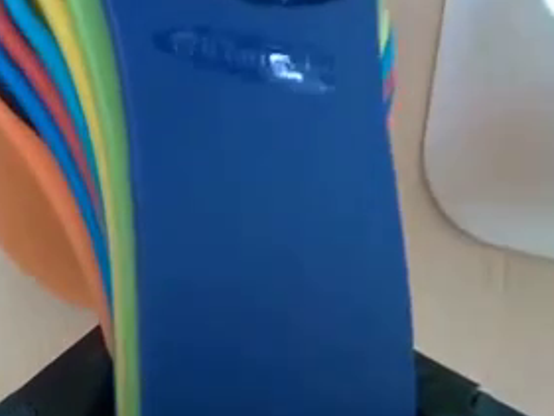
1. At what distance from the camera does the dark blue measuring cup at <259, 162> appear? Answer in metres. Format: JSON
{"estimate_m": 0.076}
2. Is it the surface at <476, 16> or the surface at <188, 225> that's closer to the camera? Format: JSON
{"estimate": "surface at <188, 225>"}
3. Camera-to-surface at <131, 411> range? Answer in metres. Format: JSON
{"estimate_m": 0.066}
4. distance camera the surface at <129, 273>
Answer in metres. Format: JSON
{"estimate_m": 0.070}
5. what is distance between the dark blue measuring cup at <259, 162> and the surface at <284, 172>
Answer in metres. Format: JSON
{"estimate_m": 0.003}
